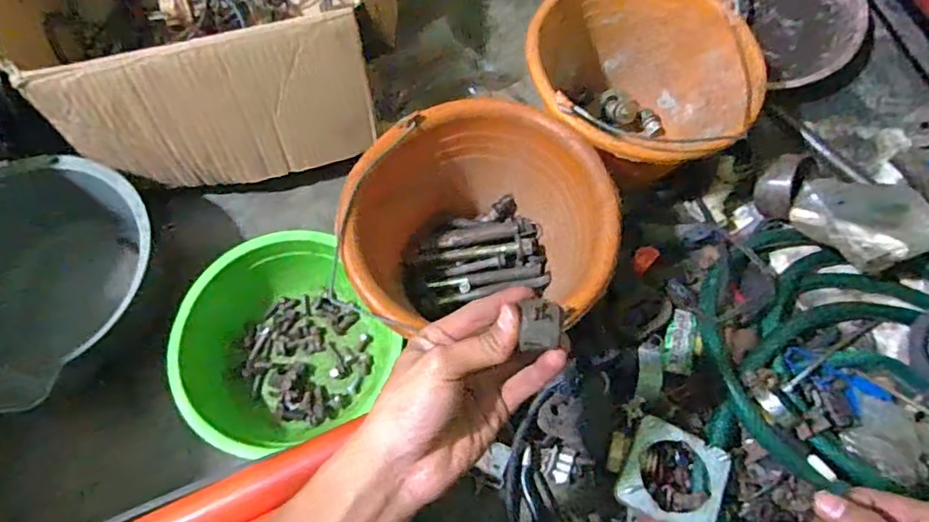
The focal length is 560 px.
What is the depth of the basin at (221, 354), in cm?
59.4
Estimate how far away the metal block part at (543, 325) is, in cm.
30.4
